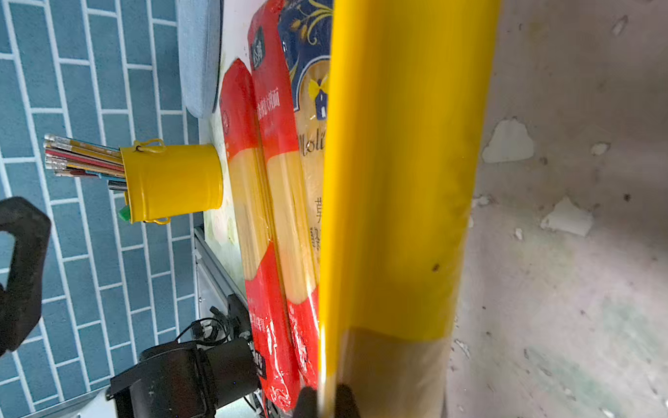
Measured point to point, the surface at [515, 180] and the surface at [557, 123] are 2.5 cm apart.
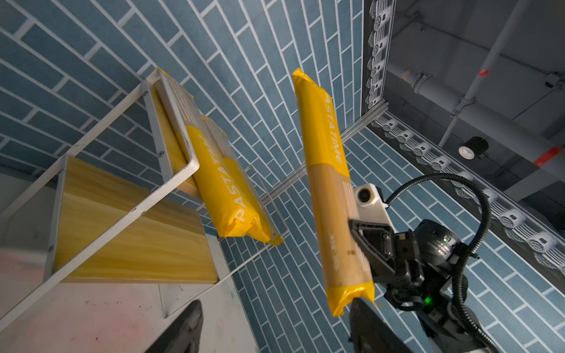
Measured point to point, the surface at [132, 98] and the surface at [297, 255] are 70.7 cm apart.
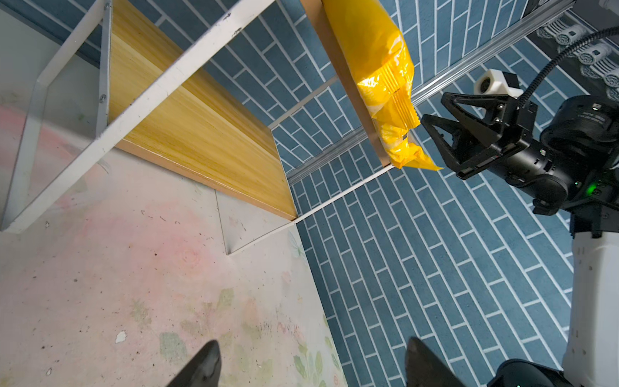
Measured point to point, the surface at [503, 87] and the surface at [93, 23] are 51.2 cm apart.
